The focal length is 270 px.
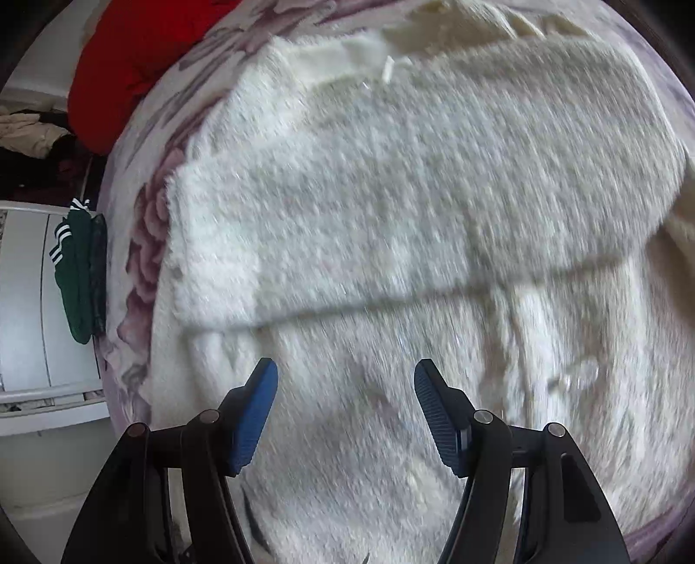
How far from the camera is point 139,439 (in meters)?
0.05

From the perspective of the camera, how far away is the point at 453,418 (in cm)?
7.2

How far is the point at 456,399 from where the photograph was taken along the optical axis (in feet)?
0.27

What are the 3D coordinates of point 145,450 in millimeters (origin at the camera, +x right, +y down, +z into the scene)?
(-58, 46, 51)

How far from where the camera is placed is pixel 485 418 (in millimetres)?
68

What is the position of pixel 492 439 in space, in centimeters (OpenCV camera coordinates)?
(4.2, 4.0, 5.8)

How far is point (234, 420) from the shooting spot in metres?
0.07

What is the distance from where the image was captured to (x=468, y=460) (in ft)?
0.20

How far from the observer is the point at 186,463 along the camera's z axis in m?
0.05

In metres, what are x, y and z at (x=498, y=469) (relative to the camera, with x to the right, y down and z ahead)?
(0.038, 0.043, 0.047)

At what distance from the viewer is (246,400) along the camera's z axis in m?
0.08

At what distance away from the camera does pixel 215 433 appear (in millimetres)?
64
